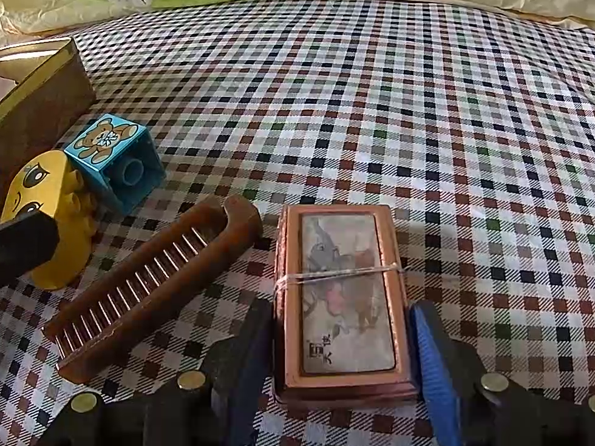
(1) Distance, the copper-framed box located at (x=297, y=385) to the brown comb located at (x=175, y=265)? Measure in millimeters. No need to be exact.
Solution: 63 mm
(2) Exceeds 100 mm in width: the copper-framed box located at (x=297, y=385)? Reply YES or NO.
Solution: NO
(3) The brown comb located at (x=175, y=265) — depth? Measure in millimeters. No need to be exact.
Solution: 125 mm
